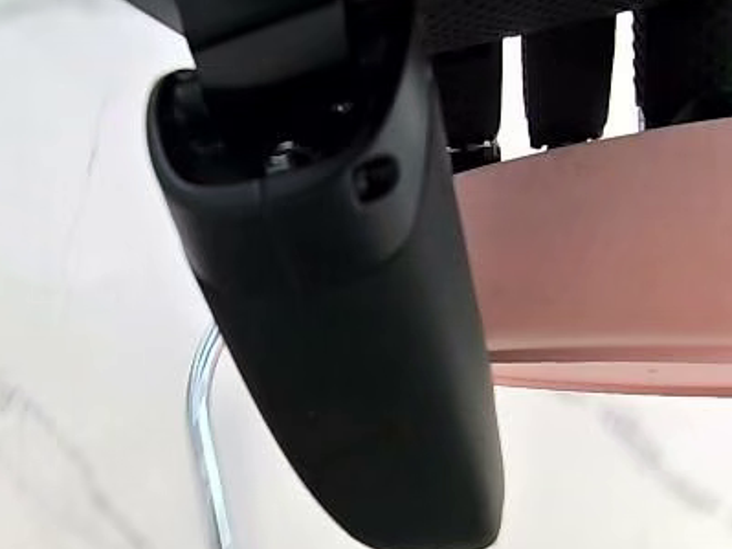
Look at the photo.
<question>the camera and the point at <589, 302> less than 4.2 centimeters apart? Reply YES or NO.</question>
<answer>NO.</answer>
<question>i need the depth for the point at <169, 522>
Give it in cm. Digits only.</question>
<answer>42.0</answer>
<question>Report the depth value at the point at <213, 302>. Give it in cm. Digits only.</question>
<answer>5.5</answer>
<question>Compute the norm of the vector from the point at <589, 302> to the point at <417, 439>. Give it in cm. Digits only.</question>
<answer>3.8</answer>
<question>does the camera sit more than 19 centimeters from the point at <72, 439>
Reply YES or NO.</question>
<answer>YES.</answer>
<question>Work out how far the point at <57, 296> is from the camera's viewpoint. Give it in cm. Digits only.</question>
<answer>47.7</answer>
